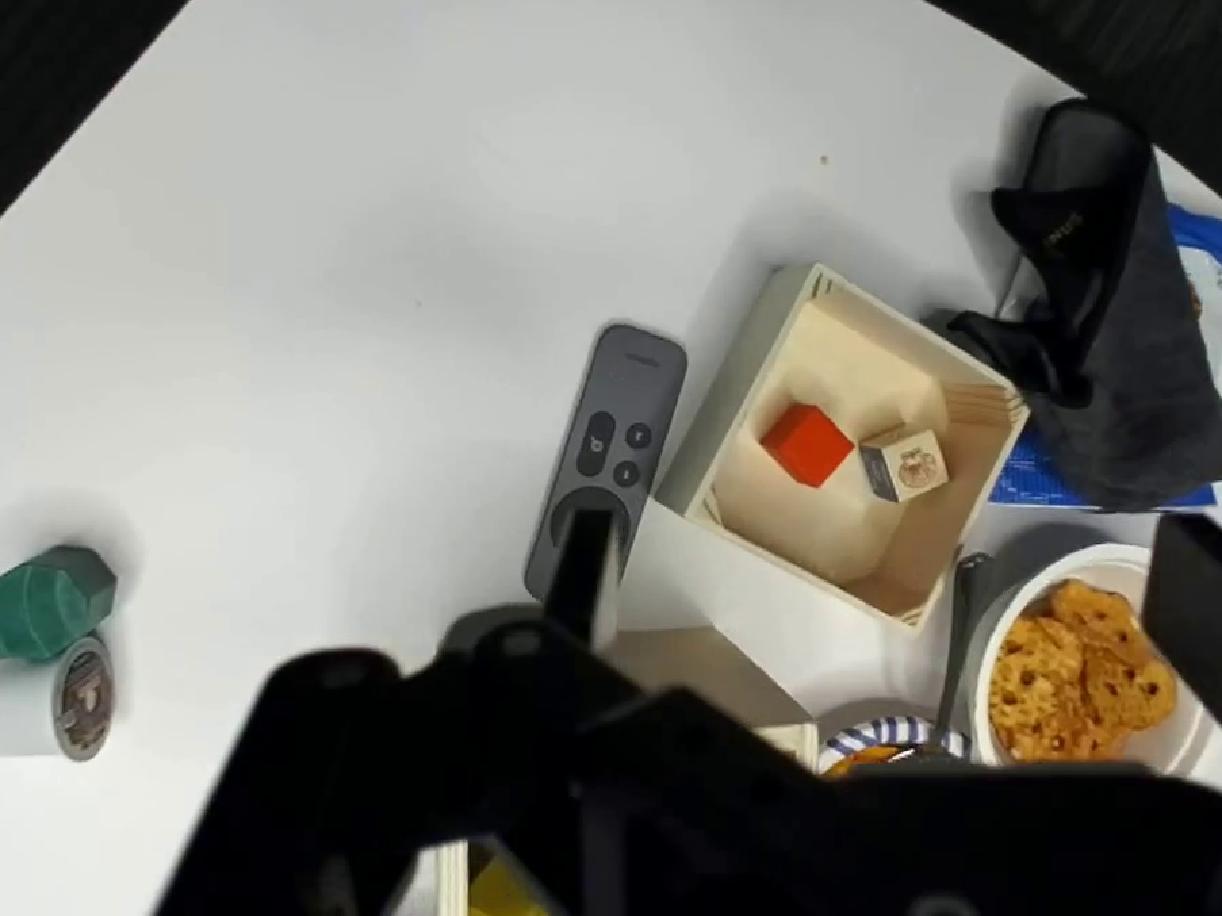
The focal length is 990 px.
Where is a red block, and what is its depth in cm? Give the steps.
Location: (807, 444)
Opposite edges: (781, 418), (832, 470)
Size in the image = sqrt((832 - 781)**2 + (470 - 418)**2) = 73 px
Actual size ~ 3.6 cm
Depth = focal length * actual size / size in the image = 990 * 3.6 / 73 = 48.8 cm
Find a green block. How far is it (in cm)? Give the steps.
Location: (49, 596)
Opposite edges: (19, 564), (73, 640)
Size in the image = sqrt((73 - 19)**2 + (640 - 564)**2) = 93 px
Actual size ~ 3.7 cm
Depth = focal length * actual size / size in the image = 990 * 3.7 / 93 = 39.4 cm
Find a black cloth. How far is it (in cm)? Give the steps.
Location: (1107, 365)
Opposite edges: (1025, 181), (1129, 510)
Size in the image = sqrt((1129 - 1025)**2 + (510 - 181)**2) = 345 px
Actual size ~ 17.7 cm
Depth = focal length * actual size / size in the image = 990 * 17.7 / 345 = 50.8 cm
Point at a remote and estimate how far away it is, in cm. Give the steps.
Location: (613, 440)
Opposite edges: (559, 454), (652, 483)
Size in the image = sqrt((652 - 559)**2 + (483 - 454)**2) = 97 px
Actual size ~ 4.8 cm
Depth = focal length * actual size / size in the image = 990 * 4.8 / 97 = 49.0 cm
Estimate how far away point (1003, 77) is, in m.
0.534
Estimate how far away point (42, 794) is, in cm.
44.1
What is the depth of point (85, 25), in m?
1.104
